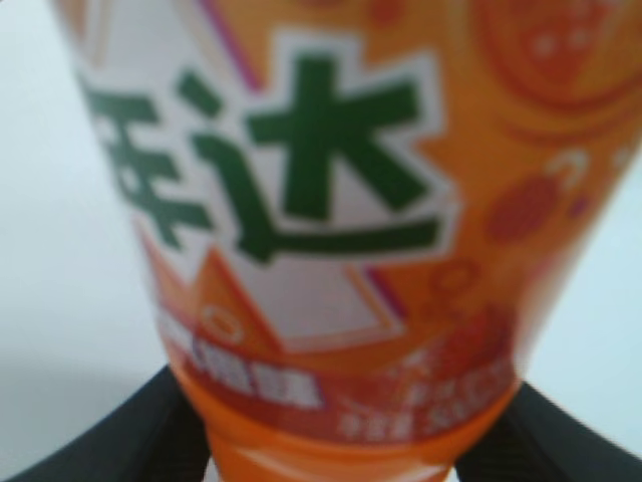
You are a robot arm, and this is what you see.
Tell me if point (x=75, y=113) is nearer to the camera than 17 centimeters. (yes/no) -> No.
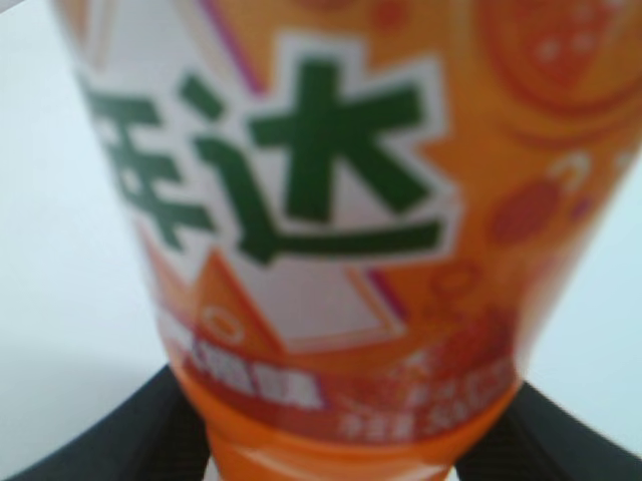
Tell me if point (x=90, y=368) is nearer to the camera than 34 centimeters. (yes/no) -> Yes.
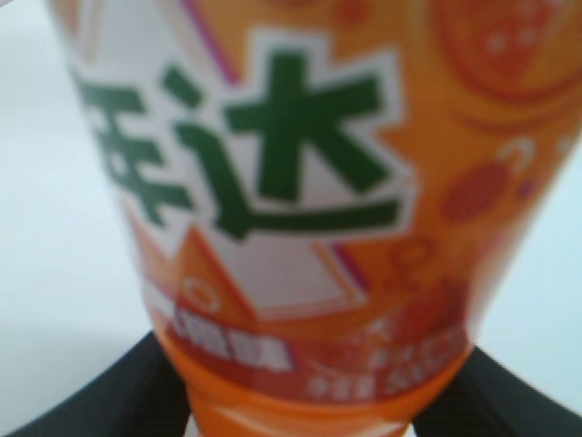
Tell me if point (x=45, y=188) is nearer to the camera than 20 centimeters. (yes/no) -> No.
